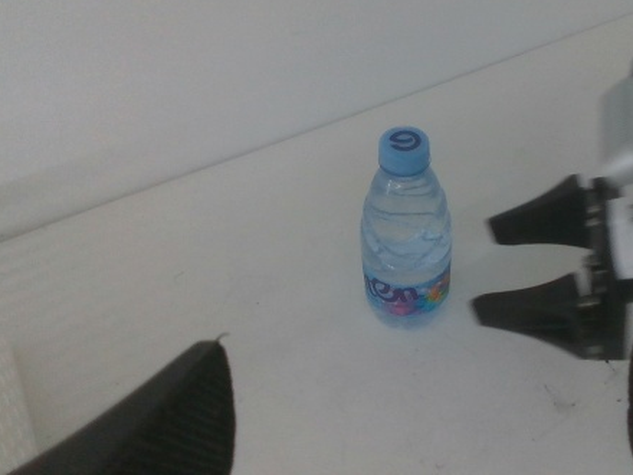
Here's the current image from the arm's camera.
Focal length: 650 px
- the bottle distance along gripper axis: 290 mm
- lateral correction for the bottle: 3 mm to the left
